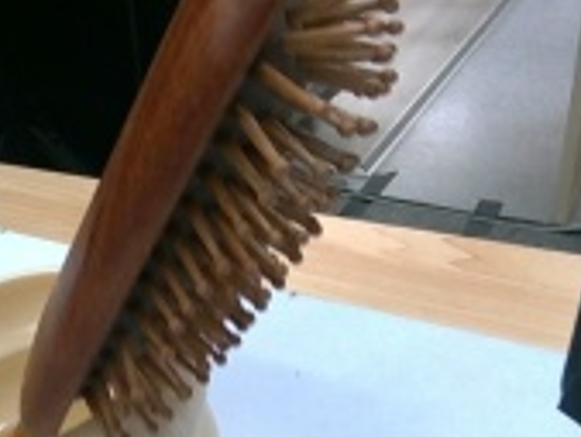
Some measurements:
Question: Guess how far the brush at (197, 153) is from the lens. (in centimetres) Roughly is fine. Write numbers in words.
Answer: Twelve centimetres

